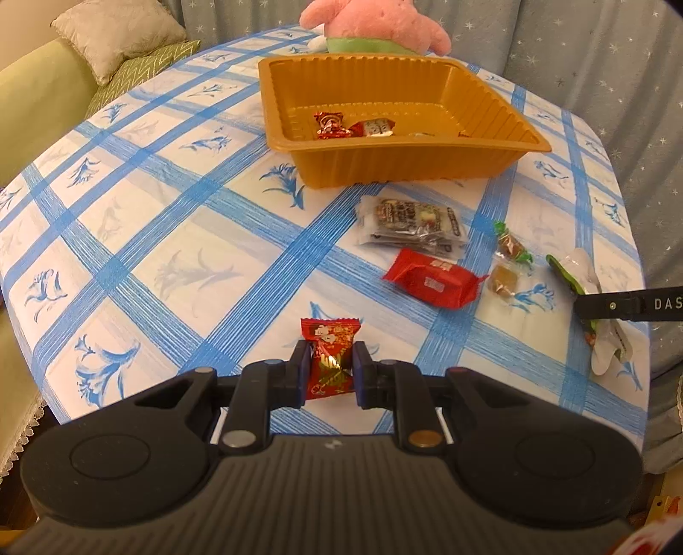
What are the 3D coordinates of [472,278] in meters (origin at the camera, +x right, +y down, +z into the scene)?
(0.093, 0.005, 0.197)

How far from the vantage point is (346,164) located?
249 mm

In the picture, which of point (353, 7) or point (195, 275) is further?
point (353, 7)

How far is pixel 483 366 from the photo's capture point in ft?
0.623

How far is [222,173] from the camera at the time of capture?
0.284 metres

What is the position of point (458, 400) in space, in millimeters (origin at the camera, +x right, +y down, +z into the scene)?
(35, 36, 78)

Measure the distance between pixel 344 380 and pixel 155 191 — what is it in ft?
0.823

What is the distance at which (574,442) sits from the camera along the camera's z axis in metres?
0.047

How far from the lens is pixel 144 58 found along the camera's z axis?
2.398ft

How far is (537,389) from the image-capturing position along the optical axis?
17.9 cm

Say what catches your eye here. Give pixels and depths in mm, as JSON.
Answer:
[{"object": "red foil-wrapped candy", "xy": [329, 362], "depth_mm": 146}, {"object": "ribbed orange plastic tray", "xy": [426, 168], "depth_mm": 274}]

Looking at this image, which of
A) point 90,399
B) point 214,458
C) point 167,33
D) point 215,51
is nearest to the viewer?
point 214,458

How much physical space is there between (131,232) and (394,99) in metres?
0.353

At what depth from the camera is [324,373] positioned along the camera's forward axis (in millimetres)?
144

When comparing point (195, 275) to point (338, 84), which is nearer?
point (195, 275)

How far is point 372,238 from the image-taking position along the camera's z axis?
23.2 cm

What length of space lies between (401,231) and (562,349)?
16.3cm

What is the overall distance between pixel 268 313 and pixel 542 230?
0.897ft
